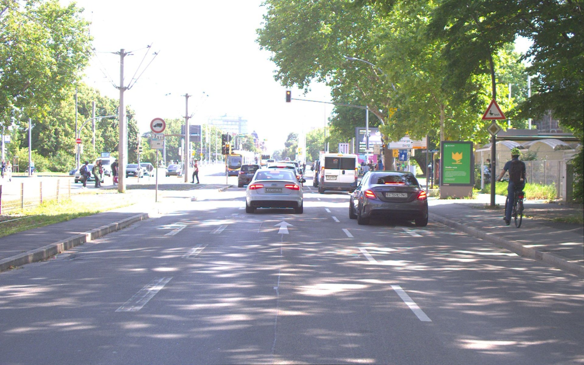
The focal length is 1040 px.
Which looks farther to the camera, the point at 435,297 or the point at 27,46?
the point at 27,46

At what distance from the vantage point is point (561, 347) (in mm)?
9252

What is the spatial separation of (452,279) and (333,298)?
9.98 feet

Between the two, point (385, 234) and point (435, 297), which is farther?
point (385, 234)

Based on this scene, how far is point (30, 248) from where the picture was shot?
18.3 meters

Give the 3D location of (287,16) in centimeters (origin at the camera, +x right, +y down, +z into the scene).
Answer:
(-19, -1126, 7287)

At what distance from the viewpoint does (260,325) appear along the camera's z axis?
32.6 feet

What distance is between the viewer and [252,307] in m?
11.2

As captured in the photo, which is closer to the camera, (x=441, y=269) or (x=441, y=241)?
(x=441, y=269)

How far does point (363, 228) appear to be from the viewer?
85.9ft

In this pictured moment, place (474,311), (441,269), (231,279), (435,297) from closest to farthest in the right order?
(474,311)
(435,297)
(231,279)
(441,269)

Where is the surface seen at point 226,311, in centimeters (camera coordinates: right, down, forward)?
(-66, 138, 1086)

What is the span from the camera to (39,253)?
56.7 ft

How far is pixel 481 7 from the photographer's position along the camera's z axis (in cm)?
3777

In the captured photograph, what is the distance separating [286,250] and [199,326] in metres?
8.69

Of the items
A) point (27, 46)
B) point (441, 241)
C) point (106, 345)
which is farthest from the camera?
point (27, 46)

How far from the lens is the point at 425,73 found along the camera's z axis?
45.0m

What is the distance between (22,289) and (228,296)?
2.73 meters

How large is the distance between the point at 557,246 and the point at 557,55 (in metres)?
15.2

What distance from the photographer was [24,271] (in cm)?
1562

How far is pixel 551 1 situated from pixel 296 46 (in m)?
30.8

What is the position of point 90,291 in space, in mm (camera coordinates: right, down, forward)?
(-2432, 1363, 12691)

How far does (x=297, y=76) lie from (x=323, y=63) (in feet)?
9.71
